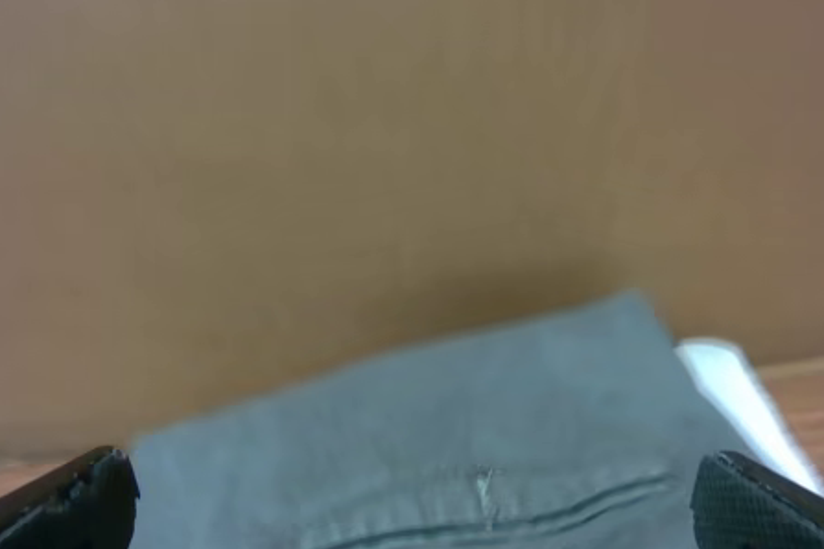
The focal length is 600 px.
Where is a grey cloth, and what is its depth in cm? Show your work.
Pixel: (469, 468)
Edge pixels: (137, 444), (741, 444)
Size in pixels = 741 - 137 = 604 px
True size ≈ 26.1 cm
Distance from the camera = focal length * true size / size in pixels = 600 * 26.1 / 604 = 25.9 cm
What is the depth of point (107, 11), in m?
0.225
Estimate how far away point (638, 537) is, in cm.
22.1
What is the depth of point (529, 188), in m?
0.304
